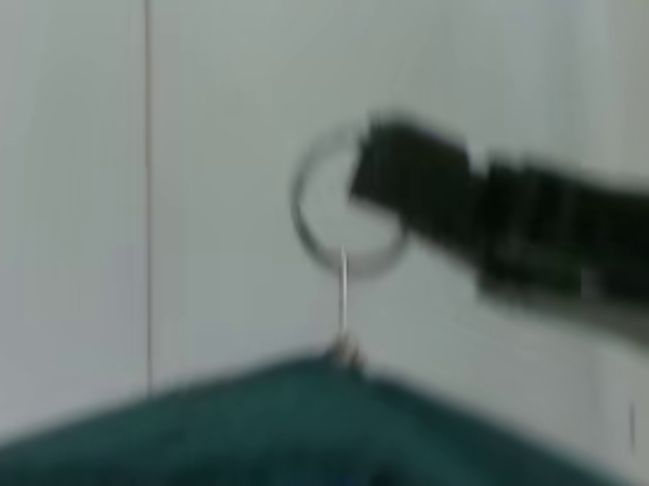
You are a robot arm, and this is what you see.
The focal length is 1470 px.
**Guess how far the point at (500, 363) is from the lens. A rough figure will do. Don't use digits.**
One hundred six centimetres.

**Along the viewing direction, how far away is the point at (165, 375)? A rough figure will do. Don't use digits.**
Seventy-one centimetres.

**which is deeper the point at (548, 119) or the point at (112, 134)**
The point at (548, 119).

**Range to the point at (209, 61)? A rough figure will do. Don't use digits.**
Seventy-five centimetres.

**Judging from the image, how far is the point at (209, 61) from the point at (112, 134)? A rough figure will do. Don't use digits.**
Nine centimetres.

